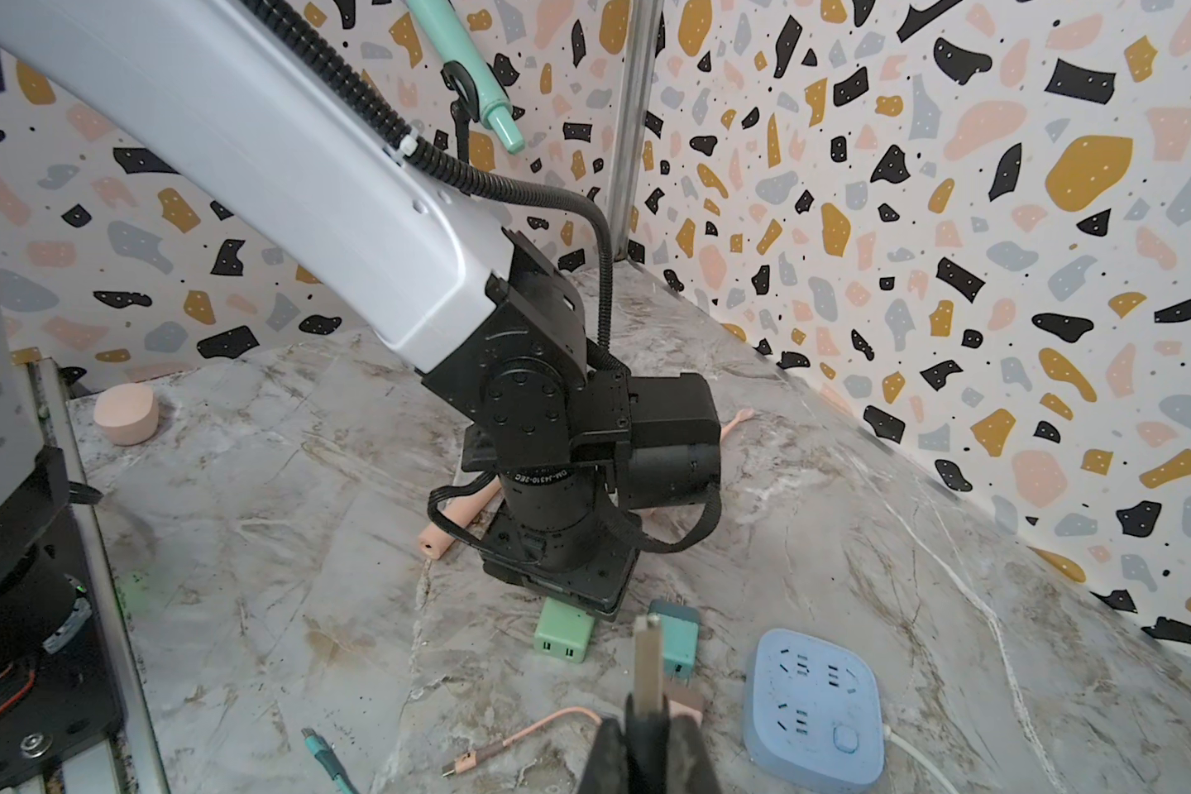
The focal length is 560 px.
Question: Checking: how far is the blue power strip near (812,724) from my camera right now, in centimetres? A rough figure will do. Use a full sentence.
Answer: From the lens, the blue power strip near (812,724) is about 40 cm away.

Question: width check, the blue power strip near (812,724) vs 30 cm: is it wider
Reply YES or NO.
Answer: NO

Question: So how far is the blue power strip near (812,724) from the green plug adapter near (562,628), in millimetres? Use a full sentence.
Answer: The straight-line distance between the blue power strip near (812,724) and the green plug adapter near (562,628) is 192 mm.

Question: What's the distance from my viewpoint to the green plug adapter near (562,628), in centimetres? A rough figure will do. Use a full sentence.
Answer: The green plug adapter near (562,628) is at a depth of 42 cm.

